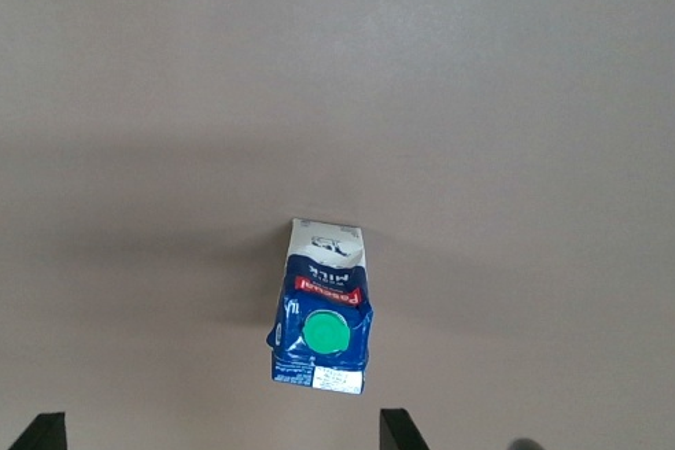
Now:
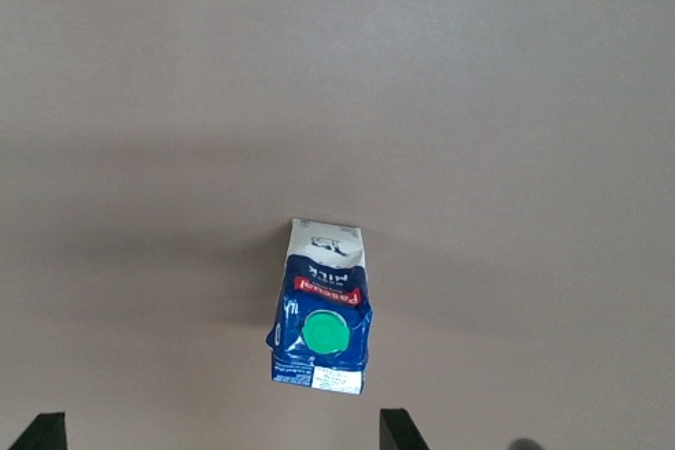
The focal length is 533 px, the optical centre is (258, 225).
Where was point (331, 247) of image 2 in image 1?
[331, 247]
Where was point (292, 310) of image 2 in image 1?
[293, 310]
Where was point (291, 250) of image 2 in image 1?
[292, 250]
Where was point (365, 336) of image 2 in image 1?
[366, 336]
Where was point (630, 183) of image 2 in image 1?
[630, 183]
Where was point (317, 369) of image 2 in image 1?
[318, 369]
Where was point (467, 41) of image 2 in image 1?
[467, 42]
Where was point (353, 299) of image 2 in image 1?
[353, 299]
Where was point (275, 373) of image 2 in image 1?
[275, 373]
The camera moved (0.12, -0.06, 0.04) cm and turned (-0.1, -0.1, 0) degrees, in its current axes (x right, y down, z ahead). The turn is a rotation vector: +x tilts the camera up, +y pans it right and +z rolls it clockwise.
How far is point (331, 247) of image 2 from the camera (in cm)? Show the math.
Same point in image 1: (331, 247)
Lens distortion: small
Without the rotation = (331, 247) rotated by (0.1, 0.1, 0) degrees = (332, 246)
Shift in x = 332 - 331 = 1 px, too small to triangulate
Depth by eye: about 51.3 cm
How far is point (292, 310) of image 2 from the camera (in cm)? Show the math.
Same point in image 1: (293, 310)
Lens distortion: small
Without the rotation = (293, 310) rotated by (0.1, 0.1, 0) degrees = (294, 309)
Shift in x = 294 - 292 = 2 px, too small to triangulate
Depth by eye: about 41.0 cm
